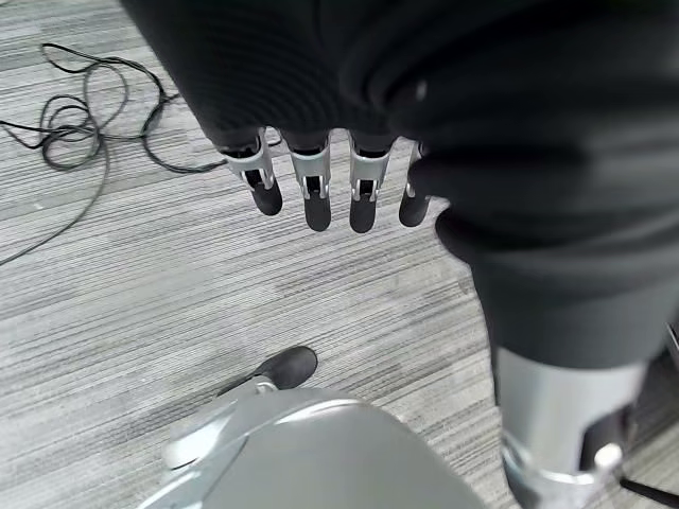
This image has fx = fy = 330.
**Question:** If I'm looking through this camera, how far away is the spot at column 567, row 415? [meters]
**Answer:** 0.074 m

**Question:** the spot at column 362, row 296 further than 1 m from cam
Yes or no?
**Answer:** no

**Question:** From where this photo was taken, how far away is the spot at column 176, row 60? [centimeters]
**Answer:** 6.7 cm

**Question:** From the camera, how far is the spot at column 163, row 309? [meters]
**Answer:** 0.582 m

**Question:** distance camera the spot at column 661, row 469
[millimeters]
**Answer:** 736 mm

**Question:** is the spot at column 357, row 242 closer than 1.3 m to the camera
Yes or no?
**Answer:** yes

